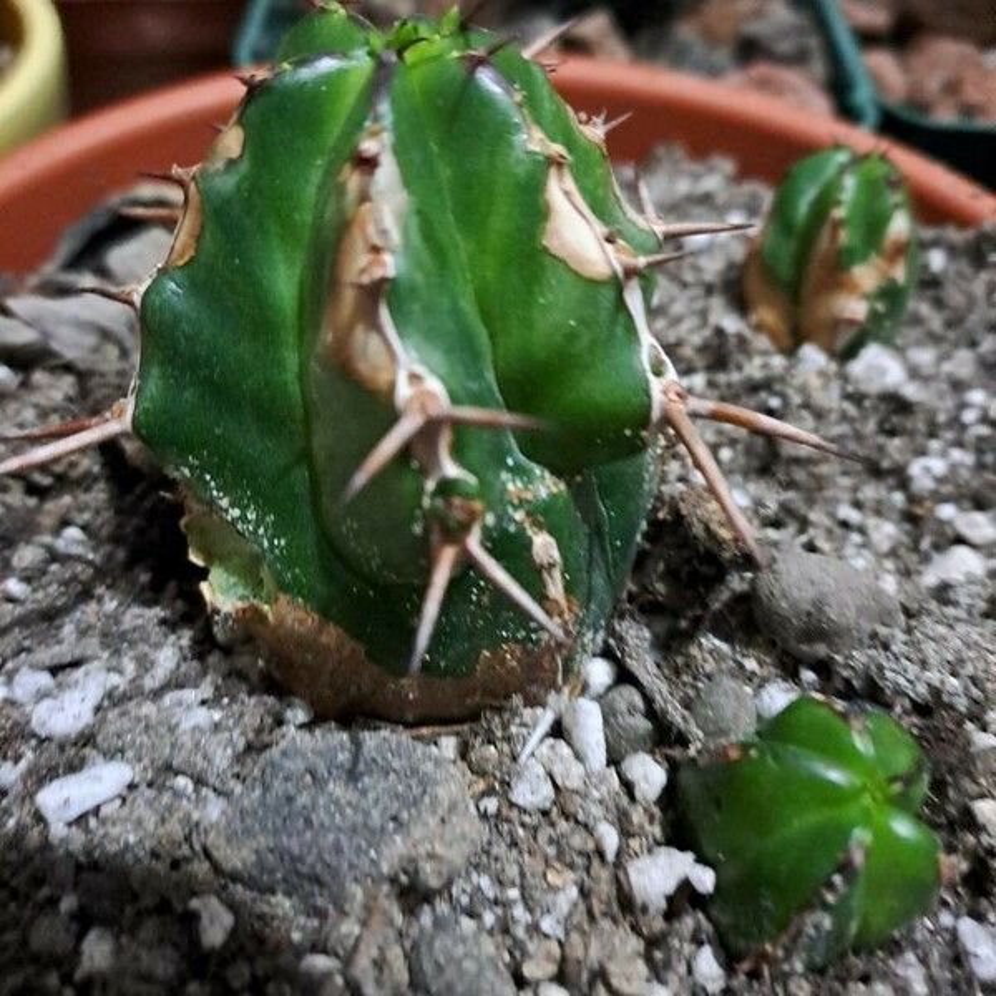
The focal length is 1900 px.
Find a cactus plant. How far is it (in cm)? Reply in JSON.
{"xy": [814, 830], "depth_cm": 13.3}
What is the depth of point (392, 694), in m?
0.145
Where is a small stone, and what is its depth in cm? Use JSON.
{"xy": [820, 605], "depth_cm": 15.8}
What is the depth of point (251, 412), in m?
0.136
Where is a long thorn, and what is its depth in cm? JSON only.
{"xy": [764, 425], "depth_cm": 13.5}
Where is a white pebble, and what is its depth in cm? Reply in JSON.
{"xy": [82, 790], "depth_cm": 14.5}
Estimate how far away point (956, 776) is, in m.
0.153
